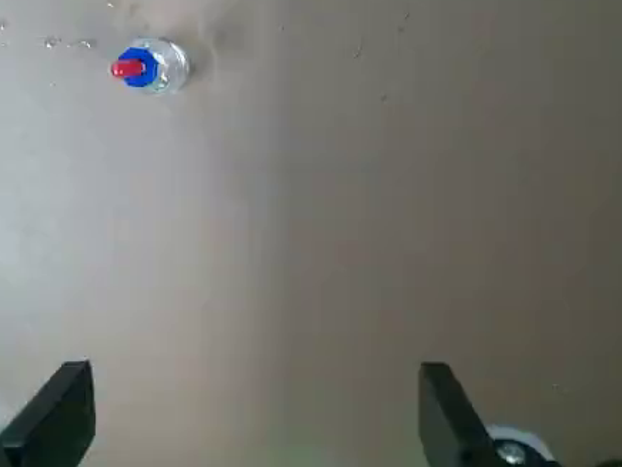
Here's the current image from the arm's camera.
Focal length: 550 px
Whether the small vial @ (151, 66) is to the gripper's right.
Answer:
No
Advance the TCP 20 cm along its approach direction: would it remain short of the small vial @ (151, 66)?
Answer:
Yes
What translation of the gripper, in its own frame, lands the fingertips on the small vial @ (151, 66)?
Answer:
Left 11.8 cm / up 11.2 cm / forward 35.5 cm
